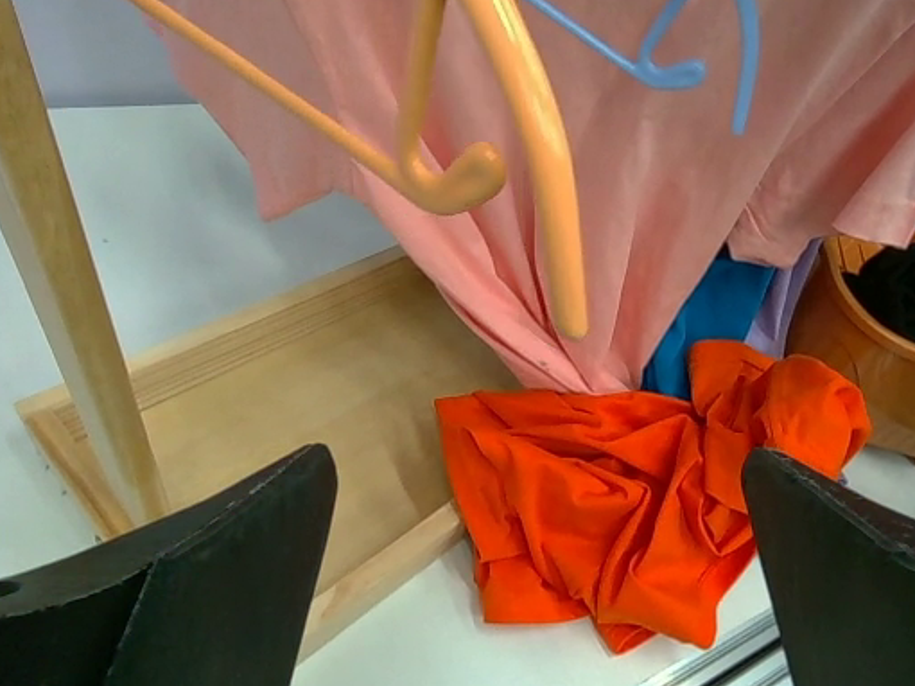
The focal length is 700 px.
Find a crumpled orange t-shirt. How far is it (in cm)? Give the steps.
Location: (641, 498)
Edge pixels: (646, 392), (702, 647)
Size in pixels = √((702 - 646)² + (647 - 392)²) = 261 px
Real size ≈ 18.5 cm
Distance from the camera = focal length × real size / size in pixels = 700 × 18.5 / 261 = 49.6 cm
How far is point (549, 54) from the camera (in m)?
0.409
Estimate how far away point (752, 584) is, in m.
0.586
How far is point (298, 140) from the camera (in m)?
0.456
